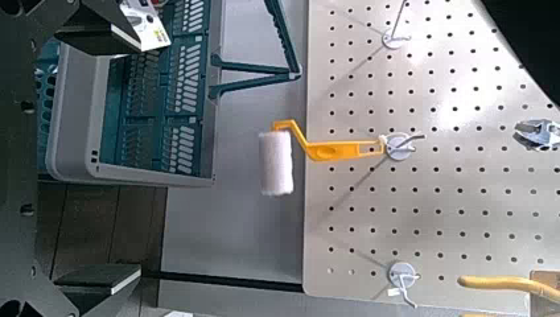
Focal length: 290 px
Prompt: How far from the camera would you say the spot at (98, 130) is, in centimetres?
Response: ~18.9 cm

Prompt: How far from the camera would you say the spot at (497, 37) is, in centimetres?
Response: ~40.7 cm

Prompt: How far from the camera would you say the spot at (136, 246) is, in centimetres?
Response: ~44.9 cm

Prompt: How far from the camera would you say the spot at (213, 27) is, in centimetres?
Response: ~39.3 cm

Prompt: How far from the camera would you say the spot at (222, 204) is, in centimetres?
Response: ~49.6 cm

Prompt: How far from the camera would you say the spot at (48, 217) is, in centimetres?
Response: ~31.0 cm

